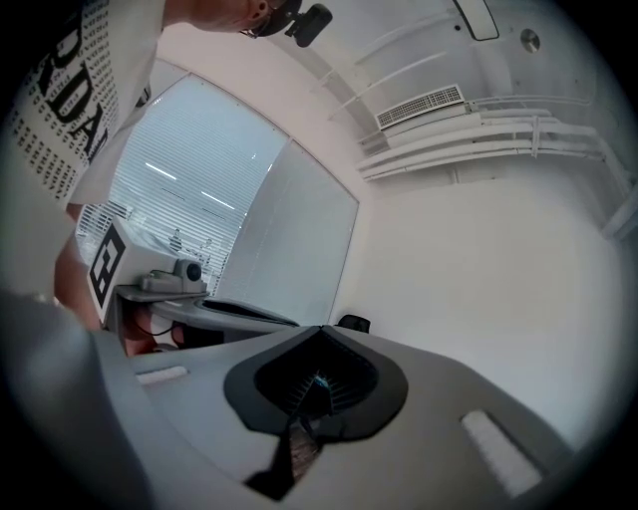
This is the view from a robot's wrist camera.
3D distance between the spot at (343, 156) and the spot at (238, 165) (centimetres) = 121.6
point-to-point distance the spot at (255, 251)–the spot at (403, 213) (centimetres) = 163.7
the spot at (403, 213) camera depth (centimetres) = 163.5
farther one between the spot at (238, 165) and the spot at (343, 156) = spot at (343, 156)
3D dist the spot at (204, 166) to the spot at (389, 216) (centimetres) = 191.5
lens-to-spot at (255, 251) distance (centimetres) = 104.2
